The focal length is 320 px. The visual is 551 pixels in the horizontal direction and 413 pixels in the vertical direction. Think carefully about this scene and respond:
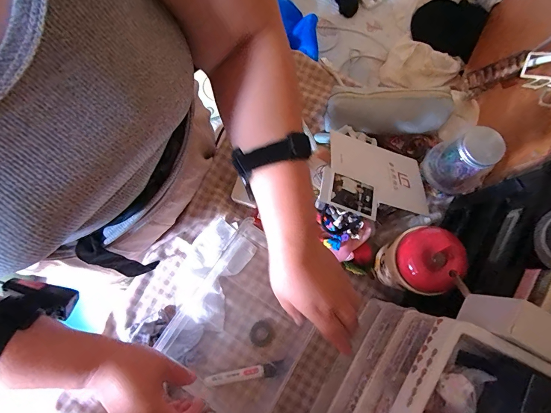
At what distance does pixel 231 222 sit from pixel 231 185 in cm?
6.7

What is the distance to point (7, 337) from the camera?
0.970 feet

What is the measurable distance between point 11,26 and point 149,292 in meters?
0.411

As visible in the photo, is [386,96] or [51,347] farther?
[386,96]

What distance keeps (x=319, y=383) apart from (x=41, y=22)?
504mm

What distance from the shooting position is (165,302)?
0.491 metres

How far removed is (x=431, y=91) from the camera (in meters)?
0.510

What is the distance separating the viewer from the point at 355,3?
3.341ft

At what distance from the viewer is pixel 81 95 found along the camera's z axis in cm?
19.1

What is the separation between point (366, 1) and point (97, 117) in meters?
1.086

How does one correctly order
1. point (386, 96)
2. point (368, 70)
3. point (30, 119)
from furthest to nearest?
1. point (368, 70)
2. point (386, 96)
3. point (30, 119)

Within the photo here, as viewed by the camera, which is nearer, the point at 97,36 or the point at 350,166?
the point at 97,36

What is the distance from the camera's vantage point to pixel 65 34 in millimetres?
169

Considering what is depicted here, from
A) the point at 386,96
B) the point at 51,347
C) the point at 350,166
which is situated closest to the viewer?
the point at 51,347

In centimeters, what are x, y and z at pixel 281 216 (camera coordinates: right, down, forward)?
(0.6, 1.1, 32.5)

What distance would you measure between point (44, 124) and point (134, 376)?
259mm

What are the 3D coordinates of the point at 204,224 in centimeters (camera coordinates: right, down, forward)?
(-11.4, 2.9, 51.6)

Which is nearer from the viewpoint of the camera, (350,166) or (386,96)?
(350,166)

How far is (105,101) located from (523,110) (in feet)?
2.223

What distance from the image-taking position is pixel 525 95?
0.558 meters

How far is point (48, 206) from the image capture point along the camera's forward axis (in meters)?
0.209

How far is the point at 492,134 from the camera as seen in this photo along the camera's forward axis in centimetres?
42.1

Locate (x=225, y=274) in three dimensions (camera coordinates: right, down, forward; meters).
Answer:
(-0.076, 0.105, 0.489)
